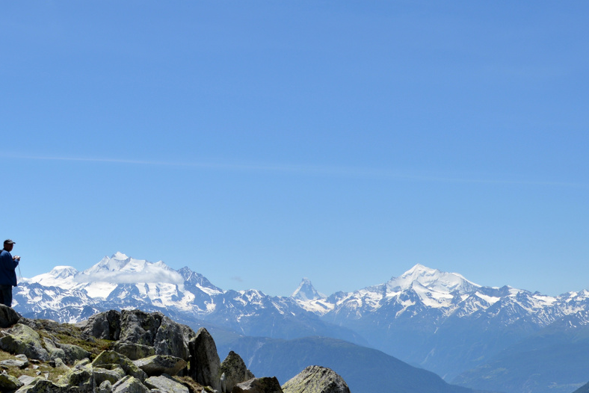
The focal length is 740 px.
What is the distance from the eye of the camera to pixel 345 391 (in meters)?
39.0

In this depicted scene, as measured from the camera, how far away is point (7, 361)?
2830 cm

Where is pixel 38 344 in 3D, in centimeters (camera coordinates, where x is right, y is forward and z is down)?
(-1075, 3126, 624)

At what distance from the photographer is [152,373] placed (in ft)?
108

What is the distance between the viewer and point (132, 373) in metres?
29.8

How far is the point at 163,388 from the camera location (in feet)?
97.0

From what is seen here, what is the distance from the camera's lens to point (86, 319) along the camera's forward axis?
43842mm

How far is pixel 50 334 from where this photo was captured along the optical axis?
119 ft

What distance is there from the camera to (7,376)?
2442 cm

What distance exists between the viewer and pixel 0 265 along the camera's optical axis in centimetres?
3563
